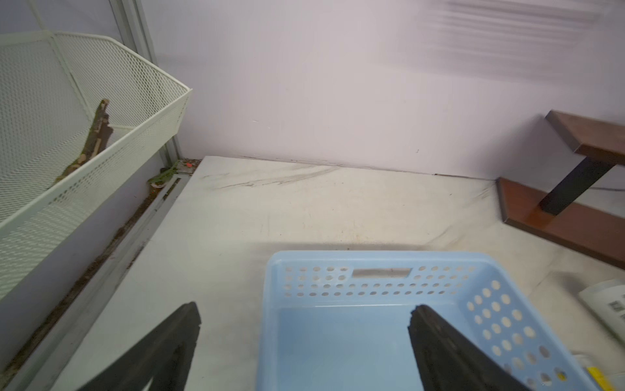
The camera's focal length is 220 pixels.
- 3D distance between the spot at pixel (87, 293) and the spot at pixel (299, 373): 275 millimeters
- spatial distance the spot at pixel (54, 296) to the spot at pixel (531, 359): 546 millimeters
- depth at the spot at pixel (54, 296): 278 millimeters
